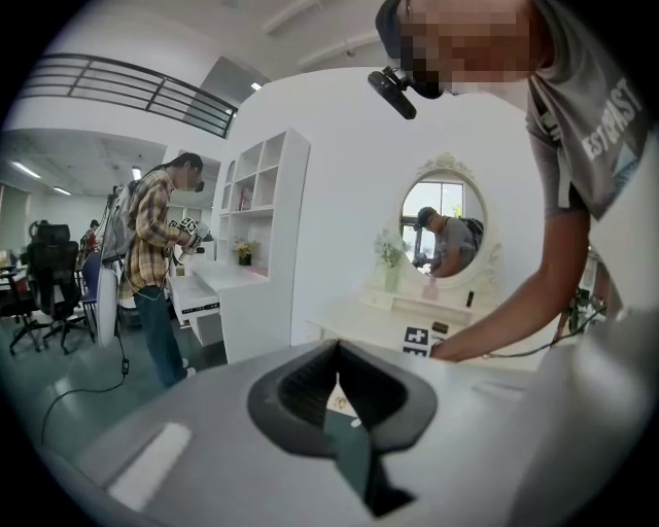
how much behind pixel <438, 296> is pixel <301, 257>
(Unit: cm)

Around 50.0 cm.

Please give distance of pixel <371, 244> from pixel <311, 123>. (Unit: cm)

Around 125.6 cm.

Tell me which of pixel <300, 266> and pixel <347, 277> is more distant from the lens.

Pixel <300, 266>.

